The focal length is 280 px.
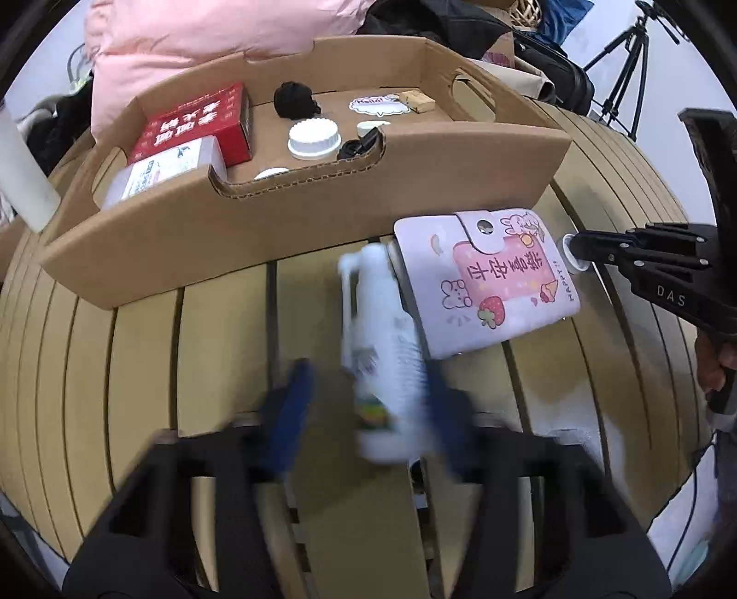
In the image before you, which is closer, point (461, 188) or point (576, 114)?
point (461, 188)

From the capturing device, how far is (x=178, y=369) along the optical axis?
12.6cm

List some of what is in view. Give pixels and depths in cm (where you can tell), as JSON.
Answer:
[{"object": "cardboard tray", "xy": [294, 216], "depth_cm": 12.8}, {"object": "white spray bottle", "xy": [382, 341], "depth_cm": 11.1}, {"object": "pink cartoon wallet", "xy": [488, 286], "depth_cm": 13.4}, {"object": "red box", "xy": [198, 122], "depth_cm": 17.0}, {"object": "ridged white lid", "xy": [314, 138], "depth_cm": 18.1}, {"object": "clear packet", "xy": [166, 168]}]

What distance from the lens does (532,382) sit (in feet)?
0.426

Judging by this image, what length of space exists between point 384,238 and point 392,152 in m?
0.060

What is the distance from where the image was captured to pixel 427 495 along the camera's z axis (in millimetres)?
106

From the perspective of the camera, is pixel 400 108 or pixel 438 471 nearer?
pixel 438 471

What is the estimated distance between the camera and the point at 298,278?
151 mm

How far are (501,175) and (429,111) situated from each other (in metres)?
0.146

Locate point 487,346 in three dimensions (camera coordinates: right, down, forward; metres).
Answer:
(0.059, 0.025, 0.128)

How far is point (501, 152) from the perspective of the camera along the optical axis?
0.404ft

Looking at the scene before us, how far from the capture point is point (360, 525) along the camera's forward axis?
3.88 inches

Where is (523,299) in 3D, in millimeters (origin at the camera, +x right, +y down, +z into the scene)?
(82, 2, 133)

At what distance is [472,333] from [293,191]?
0.103m

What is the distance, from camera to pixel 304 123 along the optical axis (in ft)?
0.621

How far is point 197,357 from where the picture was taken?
0.424 ft

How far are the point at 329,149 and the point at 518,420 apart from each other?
213 mm

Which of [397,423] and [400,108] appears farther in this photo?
[400,108]
